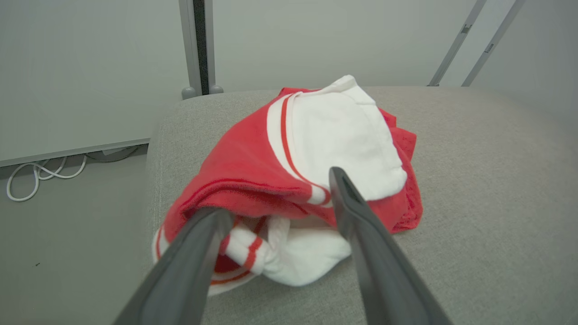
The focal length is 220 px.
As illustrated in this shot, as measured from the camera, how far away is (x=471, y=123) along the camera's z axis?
1.374 ft

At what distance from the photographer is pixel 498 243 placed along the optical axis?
0.758 feet

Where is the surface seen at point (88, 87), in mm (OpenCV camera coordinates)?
(-490, -180, 525)

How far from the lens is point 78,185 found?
61.0 centimetres

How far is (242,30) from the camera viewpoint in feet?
1.917

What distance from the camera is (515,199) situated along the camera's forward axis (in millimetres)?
284

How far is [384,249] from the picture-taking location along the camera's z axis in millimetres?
65

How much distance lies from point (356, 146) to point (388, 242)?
10.8 cm

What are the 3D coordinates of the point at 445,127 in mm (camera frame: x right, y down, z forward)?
(284, -61, 389)

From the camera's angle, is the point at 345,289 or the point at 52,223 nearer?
the point at 345,289

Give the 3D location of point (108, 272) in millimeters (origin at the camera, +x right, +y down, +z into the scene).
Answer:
(-393, 246, 468)

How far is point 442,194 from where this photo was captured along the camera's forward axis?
26.7 cm

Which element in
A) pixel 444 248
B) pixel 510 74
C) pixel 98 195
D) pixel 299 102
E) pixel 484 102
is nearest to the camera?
pixel 299 102

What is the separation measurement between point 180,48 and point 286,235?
0.606 m

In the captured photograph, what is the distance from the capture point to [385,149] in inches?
7.07

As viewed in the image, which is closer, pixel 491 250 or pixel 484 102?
pixel 491 250

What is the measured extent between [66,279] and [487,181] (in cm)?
80.0

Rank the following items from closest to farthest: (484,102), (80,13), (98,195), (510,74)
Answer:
(80,13) < (484,102) < (98,195) < (510,74)

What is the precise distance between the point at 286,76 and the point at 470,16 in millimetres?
802

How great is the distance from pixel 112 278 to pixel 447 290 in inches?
23.80

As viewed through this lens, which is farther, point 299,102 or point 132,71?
point 132,71

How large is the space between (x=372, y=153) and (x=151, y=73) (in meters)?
0.617

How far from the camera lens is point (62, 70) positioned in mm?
479
